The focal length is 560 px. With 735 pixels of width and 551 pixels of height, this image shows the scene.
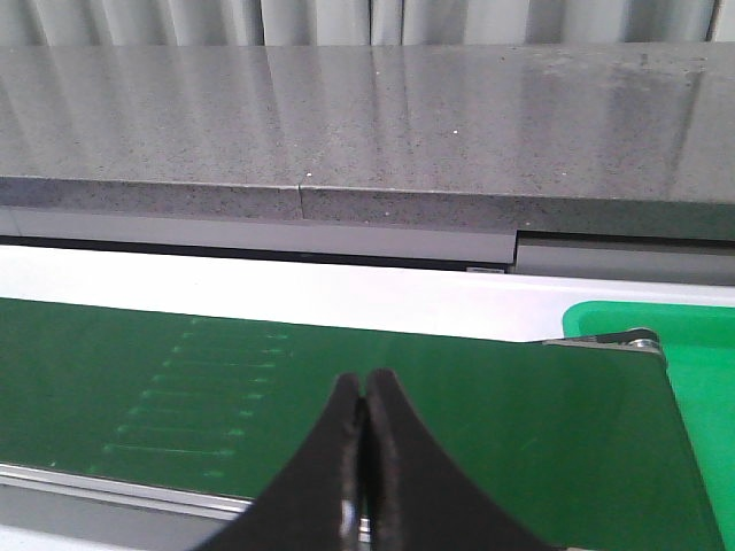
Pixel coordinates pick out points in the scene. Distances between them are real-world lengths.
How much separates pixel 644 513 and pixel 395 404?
25.9 cm

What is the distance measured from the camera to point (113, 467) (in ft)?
1.08

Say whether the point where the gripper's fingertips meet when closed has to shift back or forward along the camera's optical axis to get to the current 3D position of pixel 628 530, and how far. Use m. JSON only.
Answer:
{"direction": "forward", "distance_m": 0.166}

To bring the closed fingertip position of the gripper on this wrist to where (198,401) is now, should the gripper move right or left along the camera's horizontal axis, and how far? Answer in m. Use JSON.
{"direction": "left", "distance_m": 0.111}

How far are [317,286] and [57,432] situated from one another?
291mm

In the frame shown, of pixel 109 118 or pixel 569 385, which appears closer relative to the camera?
pixel 569 385

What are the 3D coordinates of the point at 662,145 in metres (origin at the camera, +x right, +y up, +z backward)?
(0.329, 0.129, -0.630)

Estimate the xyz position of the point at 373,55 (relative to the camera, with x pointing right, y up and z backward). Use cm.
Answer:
(1.8, 37.9, -104.1)

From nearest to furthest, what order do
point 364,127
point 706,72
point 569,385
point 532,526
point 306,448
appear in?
point 306,448
point 532,526
point 569,385
point 364,127
point 706,72

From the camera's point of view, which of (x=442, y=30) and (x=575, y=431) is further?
(x=442, y=30)

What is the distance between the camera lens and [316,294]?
584 mm

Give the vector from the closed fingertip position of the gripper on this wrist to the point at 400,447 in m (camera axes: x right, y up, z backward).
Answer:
(0.002, 0.005, 0.033)

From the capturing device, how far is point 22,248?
2.254ft

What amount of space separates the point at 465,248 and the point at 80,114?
585 mm

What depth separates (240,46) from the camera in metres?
1.16

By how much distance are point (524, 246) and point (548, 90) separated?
1.123 feet

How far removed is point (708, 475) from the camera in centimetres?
38.4

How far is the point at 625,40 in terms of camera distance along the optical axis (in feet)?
3.51

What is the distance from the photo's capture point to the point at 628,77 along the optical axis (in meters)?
0.85

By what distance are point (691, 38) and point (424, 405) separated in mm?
1021

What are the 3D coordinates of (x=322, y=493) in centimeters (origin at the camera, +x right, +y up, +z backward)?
(-0.5, -2.9, -7.2)

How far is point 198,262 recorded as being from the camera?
25.37 inches

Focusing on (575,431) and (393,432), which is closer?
(393,432)

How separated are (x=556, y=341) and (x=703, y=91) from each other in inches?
22.97

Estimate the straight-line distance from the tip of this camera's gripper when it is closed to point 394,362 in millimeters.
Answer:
278

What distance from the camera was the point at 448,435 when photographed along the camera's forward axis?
0.34 m

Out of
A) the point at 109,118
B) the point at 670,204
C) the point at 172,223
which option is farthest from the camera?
the point at 109,118
